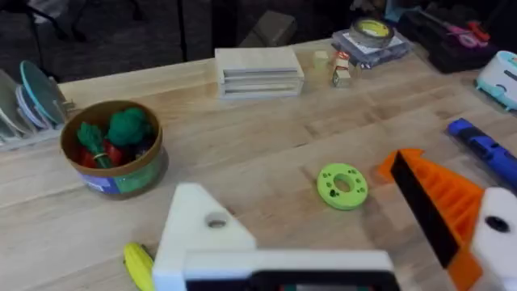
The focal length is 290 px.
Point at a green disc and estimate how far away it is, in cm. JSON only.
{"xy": [343, 200], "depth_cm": 49.8}
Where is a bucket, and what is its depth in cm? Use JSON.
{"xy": [123, 181], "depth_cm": 42.9}
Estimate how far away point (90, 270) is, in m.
0.409
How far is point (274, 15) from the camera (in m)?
2.377
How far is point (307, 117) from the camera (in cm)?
63.7
